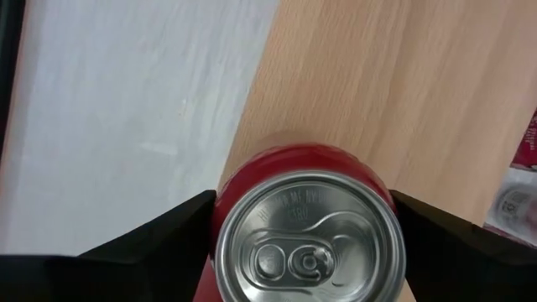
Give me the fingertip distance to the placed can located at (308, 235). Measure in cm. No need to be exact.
That's about 3 cm.
